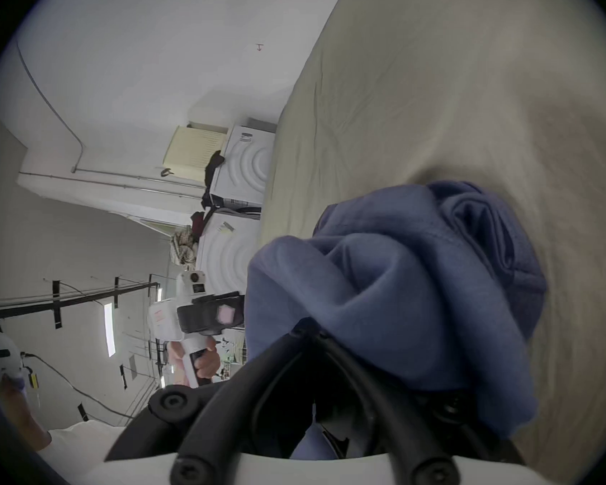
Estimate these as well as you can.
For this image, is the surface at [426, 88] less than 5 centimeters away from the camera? No
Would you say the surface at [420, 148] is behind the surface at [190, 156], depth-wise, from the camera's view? No
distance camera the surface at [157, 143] I'd say 163.6 centimeters.
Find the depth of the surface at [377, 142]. 12.2 centimeters from the camera.
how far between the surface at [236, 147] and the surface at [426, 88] My estimate is 137.7 centimeters.
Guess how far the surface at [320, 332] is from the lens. 8.9 centimeters from the camera.
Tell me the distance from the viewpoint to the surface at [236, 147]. Roughly 122.6 centimeters.
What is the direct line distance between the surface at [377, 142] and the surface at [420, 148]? Straight line: 4.4 centimeters.
